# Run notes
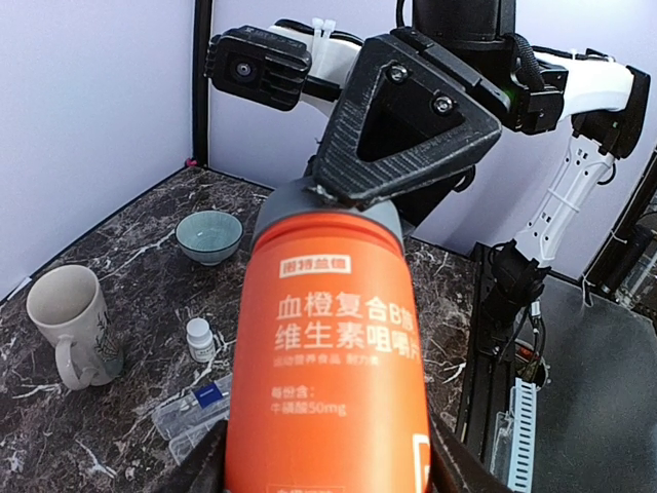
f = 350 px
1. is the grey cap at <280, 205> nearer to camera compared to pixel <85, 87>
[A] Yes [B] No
[A] Yes
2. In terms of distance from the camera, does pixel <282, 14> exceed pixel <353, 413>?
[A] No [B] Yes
[B] Yes
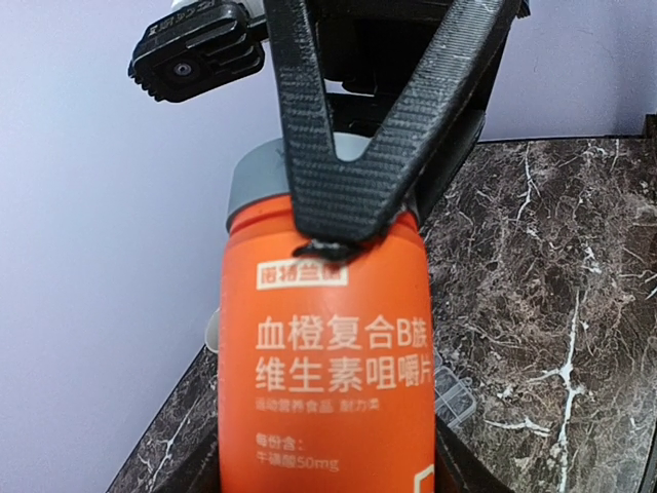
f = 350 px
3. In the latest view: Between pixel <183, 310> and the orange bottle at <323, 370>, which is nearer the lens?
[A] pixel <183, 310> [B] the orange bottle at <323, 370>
[B] the orange bottle at <323, 370>
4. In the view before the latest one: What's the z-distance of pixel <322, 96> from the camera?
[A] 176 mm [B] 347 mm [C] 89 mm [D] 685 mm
[A] 176 mm
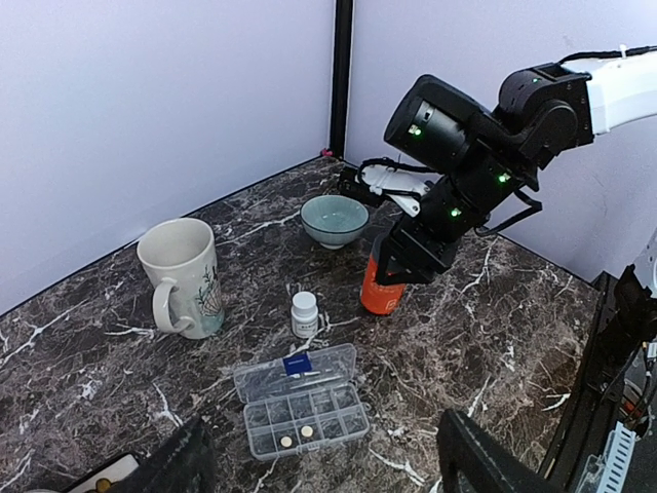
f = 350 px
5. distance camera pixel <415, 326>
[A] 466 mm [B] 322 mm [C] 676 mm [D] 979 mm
[A] 466 mm
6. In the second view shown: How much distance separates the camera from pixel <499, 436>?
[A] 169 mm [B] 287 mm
[B] 287 mm
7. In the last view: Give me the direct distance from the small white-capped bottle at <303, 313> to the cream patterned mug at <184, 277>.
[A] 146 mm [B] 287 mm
[A] 146 mm
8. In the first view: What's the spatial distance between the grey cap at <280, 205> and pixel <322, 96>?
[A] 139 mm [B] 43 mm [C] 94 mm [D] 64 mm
[C] 94 mm
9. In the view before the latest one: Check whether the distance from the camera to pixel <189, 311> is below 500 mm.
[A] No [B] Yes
[A] No
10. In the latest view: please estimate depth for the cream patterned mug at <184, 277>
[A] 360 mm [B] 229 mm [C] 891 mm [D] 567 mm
[A] 360 mm
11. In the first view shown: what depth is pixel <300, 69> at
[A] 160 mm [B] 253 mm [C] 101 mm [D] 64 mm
[A] 160 mm
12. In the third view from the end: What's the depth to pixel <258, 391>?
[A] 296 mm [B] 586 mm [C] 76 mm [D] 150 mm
[C] 76 mm
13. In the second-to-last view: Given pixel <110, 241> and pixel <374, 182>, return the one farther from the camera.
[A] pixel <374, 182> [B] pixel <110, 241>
[B] pixel <110, 241>
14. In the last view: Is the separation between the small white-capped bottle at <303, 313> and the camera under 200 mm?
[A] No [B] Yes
[A] No
